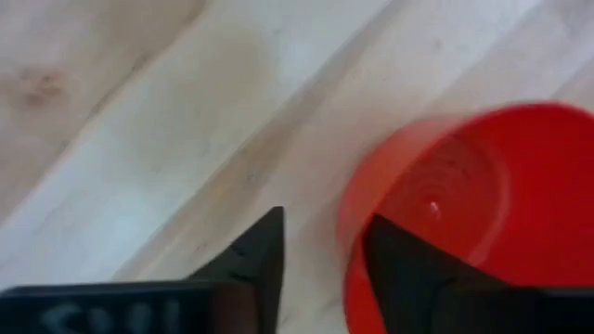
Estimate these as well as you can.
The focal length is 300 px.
Could you estimate how far the spot at pixel 406,28 is from the camera? No need to be exact.
Roughly 135 mm
distance the spot at pixel 224,182 and the spot at pixel 470,40
No need to be exact.
Roughly 136 mm
Report the point-to-point distance between the spot at pixel 406,28 and the spot at pixel 491,84. No need to be exact.
Roughly 59 mm
Is it the case that the spot at pixel 93,253 lies farther from the camera than the spot at pixel 296,276? Yes or no?
No
